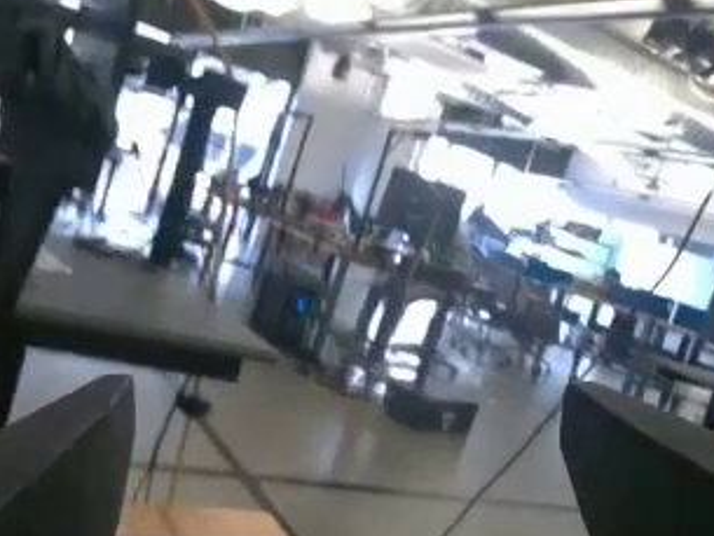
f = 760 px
Along the optical axis, point (97, 50) is offset behind point (99, 443) by 2.9 ft.
Checking point (303, 520) against point (586, 45), the farther from the camera turns out to be point (586, 45).
Seen from the camera, point (111, 401) lies at a depth of 0.3 ft.
Point (97, 50) lies at a distance from point (303, 141) of about 14.1 ft.
Point (303, 141) appears at a camera distance of 17.2 ft.
Seen from the camera, point (441, 277) lies at a depth of 16.1 ft.
